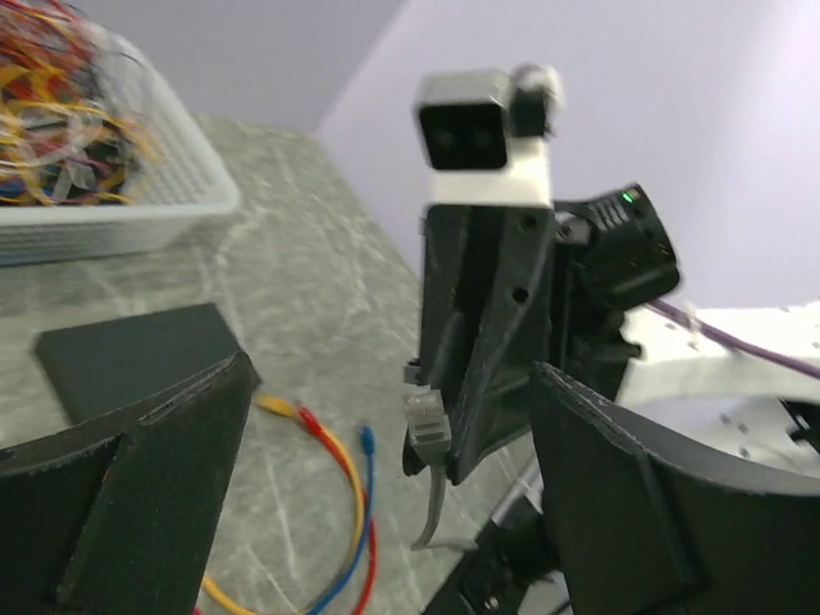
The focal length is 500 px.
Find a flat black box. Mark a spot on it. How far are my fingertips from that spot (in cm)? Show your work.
Where the fingertips would meet: at (388, 370), depth ≈ 14.9 cm
Flat black box: at (130, 365), depth ≈ 40.6 cm
Forward = object depth − fingertip depth = 40.6 − 14.9 = 25.7 cm
Right of the fingertips ≈ -22.1 cm
Down from the fingertips ≈ 2.7 cm
Distance = √(forward² + right² + down²) = √(25.7² + (-22.1)² + 2.7²) = 34.0 cm
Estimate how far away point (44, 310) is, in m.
0.414
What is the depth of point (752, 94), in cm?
61.5
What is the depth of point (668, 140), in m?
0.670
